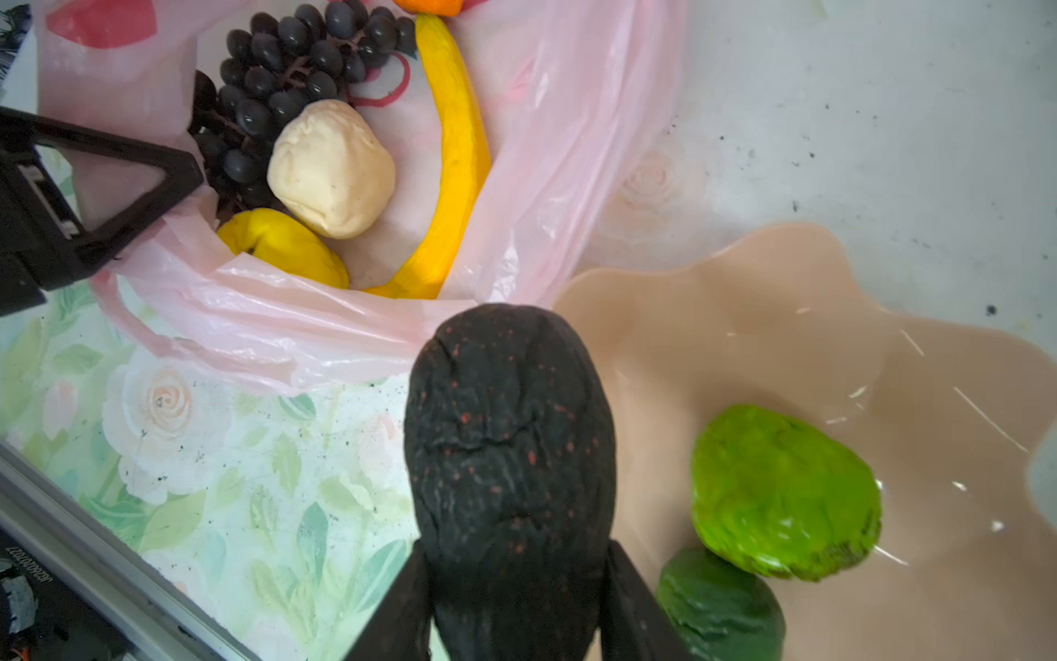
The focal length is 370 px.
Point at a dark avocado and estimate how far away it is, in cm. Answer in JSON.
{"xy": [510, 447], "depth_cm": 7.5}
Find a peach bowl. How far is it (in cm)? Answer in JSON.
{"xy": [801, 320], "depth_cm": 17.7}
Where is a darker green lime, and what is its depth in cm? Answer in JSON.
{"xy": [720, 606], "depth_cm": 15.9}
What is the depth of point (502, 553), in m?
0.072
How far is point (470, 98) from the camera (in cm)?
22.9
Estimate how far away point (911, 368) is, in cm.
16.3
